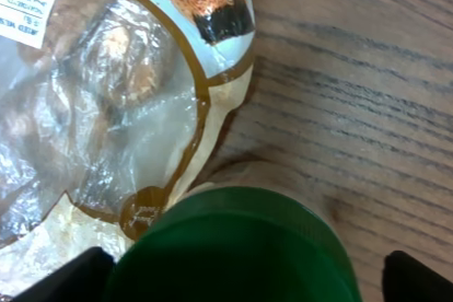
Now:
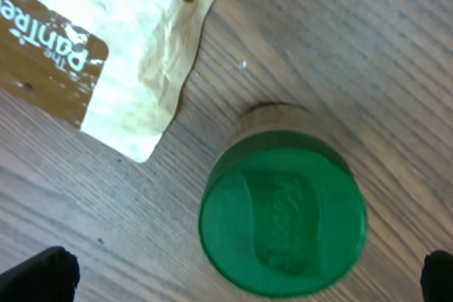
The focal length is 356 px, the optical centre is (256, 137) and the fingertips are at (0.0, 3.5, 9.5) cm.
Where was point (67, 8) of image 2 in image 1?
[9, 284]
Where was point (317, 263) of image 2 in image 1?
out of view
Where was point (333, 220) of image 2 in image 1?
out of view
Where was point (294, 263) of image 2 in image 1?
out of view
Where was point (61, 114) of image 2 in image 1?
out of view
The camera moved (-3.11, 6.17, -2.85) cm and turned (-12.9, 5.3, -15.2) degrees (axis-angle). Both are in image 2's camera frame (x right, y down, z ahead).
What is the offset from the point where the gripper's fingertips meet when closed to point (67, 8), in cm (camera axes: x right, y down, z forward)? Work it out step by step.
Match in image 1: (9, 284)
Lens distortion: small
With the camera's turn undone = (9, 284) rotated by (12.9, -5.3, 15.2) degrees = (-51, 131)
Shift in y = 131 - 8 = 123 px
Pixels from centre = 131 - 137 = -6 px
Depth = (focal length × move down - pixels from centre × move ahead) / shift = (356 × 6.17 - (-6) × (-2.85)) / 123 = (2196.52 - 17.1) / 123 = 2179.42 / 123 = 17.7 cm
Right of the camera = (x - centre x) × depth / focal length = (67 - 256) × 17.7 / 356 = -9.4 cm
Down from the camera = (y - centre y) × depth / focal length = (8 - 137) × 17.7 / 356 = -6.4 cm
Offset = (right, down, depth) - fingertips = (-9.4, -6.4, 17.7) - (0.0, 3.5, 9.5) = (-9.4, -9.9, 8.2) cm
Between the fingers? no
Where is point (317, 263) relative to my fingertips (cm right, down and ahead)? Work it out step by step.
Match in image 1: out of view, so can't triangulate
Depth by eye ≈ 13.8 cm
Right of the camera = (x - centre x) × depth / focal length = (317 - 256) × 13.8 / 356 = 2.4 cm
Down from the camera = (y - centre y) × depth / focal length = (263 - 137) × 13.8 / 356 = 4.9 cm
Offset = (right, down, depth) - fingertips = (2.4, 4.9, 13.8) - (0.0, 3.5, 9.5) = (2.4, 1.4, 4.3) cm
Between the fingers? no
